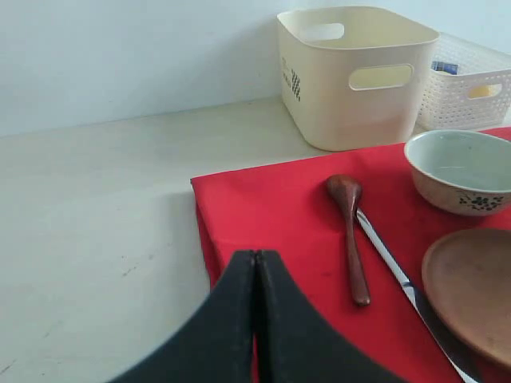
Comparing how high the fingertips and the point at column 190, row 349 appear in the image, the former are higher.
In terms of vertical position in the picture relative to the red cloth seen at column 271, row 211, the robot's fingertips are further down.
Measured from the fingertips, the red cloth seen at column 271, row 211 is 303 mm away.
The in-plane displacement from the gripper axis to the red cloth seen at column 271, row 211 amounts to 17 mm right and 114 mm down.
